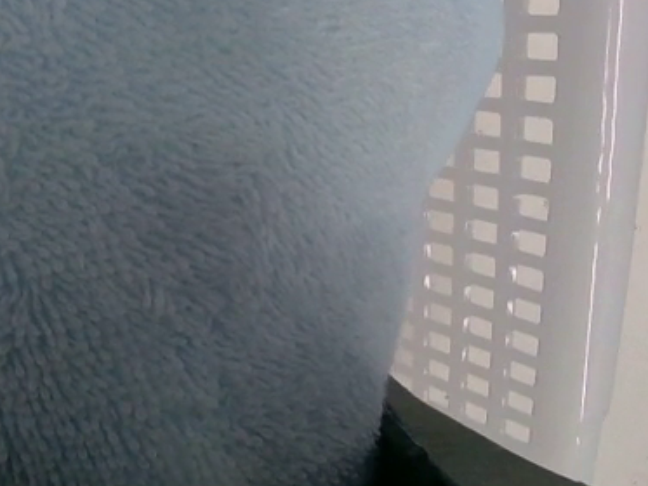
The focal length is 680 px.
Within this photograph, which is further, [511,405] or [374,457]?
[511,405]

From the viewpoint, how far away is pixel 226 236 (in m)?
0.08

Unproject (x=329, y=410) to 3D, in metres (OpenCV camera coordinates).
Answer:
(0.001, 0.023, 0.092)

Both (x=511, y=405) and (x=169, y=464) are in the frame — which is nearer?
(x=169, y=464)

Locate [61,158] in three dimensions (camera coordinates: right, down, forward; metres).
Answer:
(-0.030, -0.010, 0.075)

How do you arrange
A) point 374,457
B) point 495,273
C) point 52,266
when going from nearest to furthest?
point 52,266, point 374,457, point 495,273

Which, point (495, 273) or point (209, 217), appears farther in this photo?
point (495, 273)

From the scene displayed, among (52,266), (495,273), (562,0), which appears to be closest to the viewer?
(52,266)

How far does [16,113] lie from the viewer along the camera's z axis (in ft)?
0.24

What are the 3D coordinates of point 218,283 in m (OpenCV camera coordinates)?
(-0.013, 0.005, 0.082)

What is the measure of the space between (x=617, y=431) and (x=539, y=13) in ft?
1.13

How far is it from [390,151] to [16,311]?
0.05 metres

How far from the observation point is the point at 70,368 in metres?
0.08

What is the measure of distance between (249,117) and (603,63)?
4.65 inches

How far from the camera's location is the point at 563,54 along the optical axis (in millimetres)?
171

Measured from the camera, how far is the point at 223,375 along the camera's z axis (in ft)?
0.27

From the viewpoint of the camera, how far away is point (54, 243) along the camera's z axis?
75mm

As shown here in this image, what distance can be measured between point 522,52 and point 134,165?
0.13m

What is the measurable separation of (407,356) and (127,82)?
17.7 centimetres

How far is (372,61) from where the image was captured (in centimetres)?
8.9

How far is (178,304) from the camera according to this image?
0.262 ft

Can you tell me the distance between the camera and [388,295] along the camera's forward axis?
96 millimetres

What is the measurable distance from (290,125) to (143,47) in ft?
0.07
